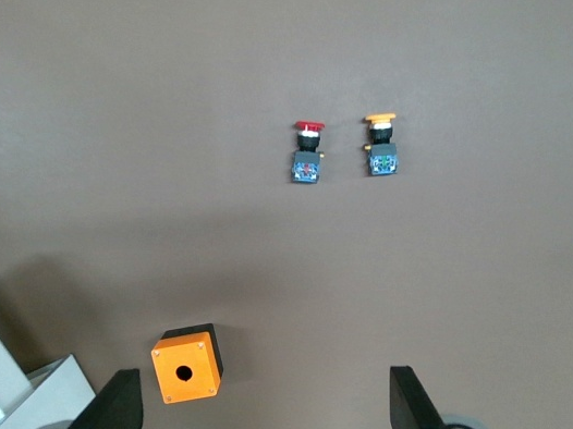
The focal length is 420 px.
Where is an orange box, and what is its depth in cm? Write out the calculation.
Position in the image: (185, 356)
Endpoints: (179, 329), (196, 399)
Size in the image = √((196 - 179)² + (399 - 329)²) = 72 px
Actual size ≈ 9.5 cm
Distance from the camera = focal length · actual size / size in the image = 420 · 9.5 / 72 = 55.4 cm
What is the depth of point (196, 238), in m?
0.583
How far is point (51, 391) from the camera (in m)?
0.538
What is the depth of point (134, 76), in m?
0.548
